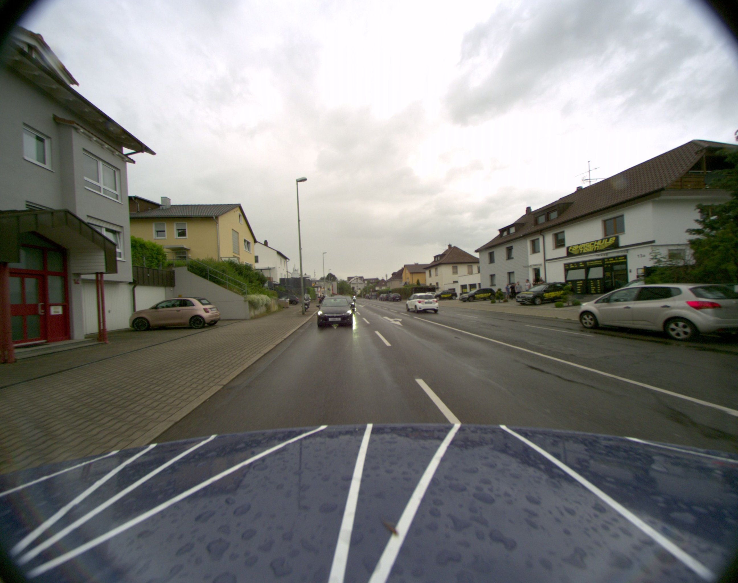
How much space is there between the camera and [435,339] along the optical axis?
8.70 metres

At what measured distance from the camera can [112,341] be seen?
989cm

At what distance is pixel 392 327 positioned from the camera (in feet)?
40.1

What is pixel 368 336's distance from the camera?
31.7 feet

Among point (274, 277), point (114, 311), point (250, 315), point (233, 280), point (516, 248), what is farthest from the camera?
point (274, 277)

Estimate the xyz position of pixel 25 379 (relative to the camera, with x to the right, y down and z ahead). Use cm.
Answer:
(-726, 178, 545)

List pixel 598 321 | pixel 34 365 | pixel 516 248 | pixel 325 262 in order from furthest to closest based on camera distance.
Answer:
pixel 325 262 → pixel 516 248 → pixel 598 321 → pixel 34 365

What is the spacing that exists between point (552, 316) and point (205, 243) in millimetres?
27289

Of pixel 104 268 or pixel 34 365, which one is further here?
pixel 104 268

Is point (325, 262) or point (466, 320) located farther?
point (325, 262)

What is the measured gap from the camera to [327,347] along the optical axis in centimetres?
820

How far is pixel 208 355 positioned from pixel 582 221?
2568 centimetres

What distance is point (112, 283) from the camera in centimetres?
1194

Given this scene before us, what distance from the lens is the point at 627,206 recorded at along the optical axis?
16.7 m

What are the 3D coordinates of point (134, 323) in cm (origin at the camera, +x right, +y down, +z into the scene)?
(-1075, 133, 1181)

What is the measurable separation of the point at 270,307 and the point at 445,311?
14328 mm

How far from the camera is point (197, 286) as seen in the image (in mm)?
16832

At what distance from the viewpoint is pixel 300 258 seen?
63.7 ft

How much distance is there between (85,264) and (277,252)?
39.1m

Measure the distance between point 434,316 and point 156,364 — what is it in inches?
555

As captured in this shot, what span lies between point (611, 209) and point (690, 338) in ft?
49.8

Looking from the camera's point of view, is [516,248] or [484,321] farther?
[516,248]

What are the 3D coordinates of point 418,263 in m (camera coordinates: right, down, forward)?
(13.94, -8.97, 75.79)
